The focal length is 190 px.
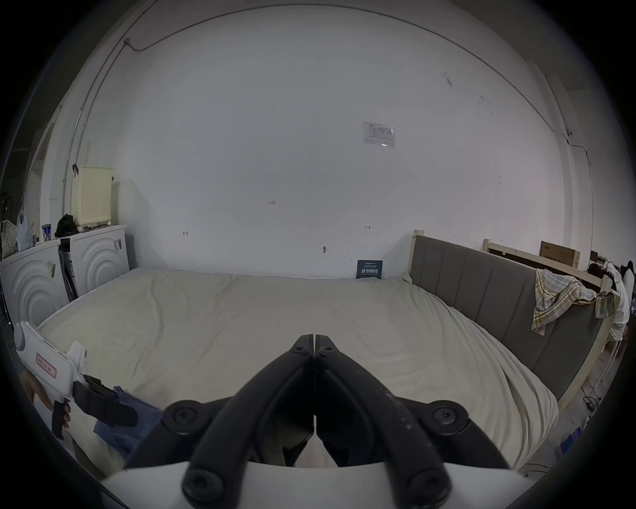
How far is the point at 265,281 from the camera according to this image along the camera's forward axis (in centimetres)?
103.6

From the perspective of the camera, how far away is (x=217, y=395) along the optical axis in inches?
12.22

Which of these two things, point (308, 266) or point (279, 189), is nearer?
point (279, 189)

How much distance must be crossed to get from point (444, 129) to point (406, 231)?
0.920 m

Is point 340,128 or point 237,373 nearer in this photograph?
point 237,373

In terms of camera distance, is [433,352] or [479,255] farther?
[479,255]

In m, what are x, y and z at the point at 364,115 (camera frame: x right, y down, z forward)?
(0.307, -0.926, 1.002)

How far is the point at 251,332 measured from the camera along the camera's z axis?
0.568 m

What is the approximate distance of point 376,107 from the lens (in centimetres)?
98.8

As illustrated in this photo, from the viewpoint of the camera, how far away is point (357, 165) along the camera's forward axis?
107.9 cm

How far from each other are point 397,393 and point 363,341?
8.52 inches

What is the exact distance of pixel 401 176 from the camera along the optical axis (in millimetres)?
1105

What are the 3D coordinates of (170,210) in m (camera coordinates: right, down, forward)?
(-1.066, -0.319, 1.063)

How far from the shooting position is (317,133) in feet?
3.353

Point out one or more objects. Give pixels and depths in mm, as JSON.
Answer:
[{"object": "headboard", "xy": [482, 292], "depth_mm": 518}]

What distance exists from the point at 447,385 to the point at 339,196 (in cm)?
107.1

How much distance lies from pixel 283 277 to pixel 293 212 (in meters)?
0.403

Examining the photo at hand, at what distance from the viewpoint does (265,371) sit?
70 millimetres
